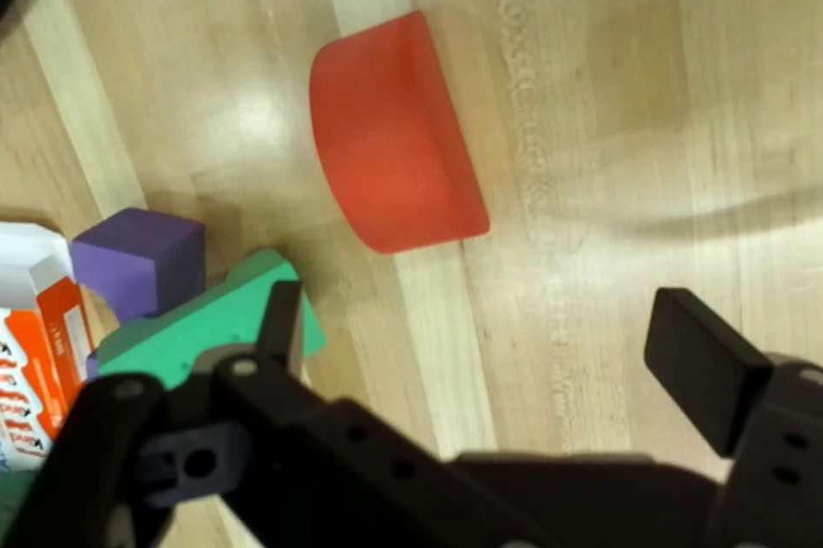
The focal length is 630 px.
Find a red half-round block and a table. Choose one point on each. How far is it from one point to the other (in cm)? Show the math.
Red half-round block: at (391, 138), depth ≈ 18.7 cm
Table: at (801, 100), depth ≈ 18.6 cm
Gap across the image ≈ 12.1 cm
Depth gap = 18.7 - 18.6 = 0.1 cm
Total distance = √(gap across the image² + depth gap²) = √(12.1² + 0.1²) = 12.1 cm
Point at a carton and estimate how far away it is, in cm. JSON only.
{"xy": [9, 358], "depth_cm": 29.8}
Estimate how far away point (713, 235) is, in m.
0.21
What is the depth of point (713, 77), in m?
0.19
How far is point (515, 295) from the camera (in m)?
0.24
